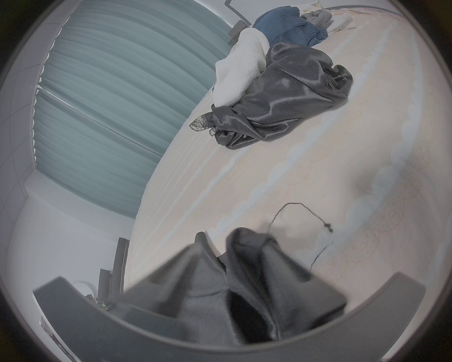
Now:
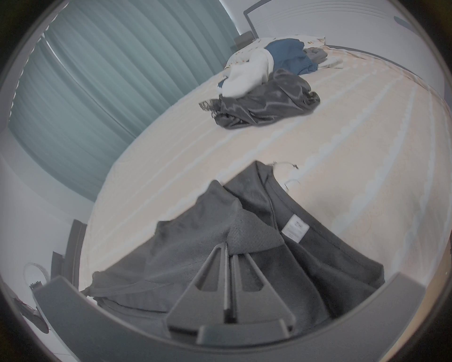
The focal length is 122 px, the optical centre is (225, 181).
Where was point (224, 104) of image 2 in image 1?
[217, 118]
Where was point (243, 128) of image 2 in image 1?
[249, 147]
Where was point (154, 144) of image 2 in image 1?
[172, 167]
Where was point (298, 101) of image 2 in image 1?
[319, 87]
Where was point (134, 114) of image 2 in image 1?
[156, 136]
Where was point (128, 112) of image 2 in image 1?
[149, 135]
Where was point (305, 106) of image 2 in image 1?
[333, 92]
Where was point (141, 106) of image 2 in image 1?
[160, 126]
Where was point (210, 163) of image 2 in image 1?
[213, 203]
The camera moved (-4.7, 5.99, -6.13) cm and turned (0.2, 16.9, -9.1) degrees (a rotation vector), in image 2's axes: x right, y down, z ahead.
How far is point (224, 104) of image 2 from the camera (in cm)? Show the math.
In image 1: (217, 118)
Lens distortion: too large to triangulate
Depth by eye ≈ 23.4 cm
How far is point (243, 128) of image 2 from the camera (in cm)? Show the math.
In image 1: (249, 147)
Lens distortion: small
Without the rotation = (249, 147) rotated by (-0.2, -16.9, 9.1) degrees = (218, 149)
Shift in x = 218 - 243 = -25 px
Pixels from centre = 218 - 225 = -7 px
Depth = (focal length * move right - pixels from centre * move ahead) / shift = (122 * (-4.7) - (-7) * (-6.13)) / (-25) = (-573.4 - 42.91) / (-25) = -616.31 / (-25) = 24.7 cm
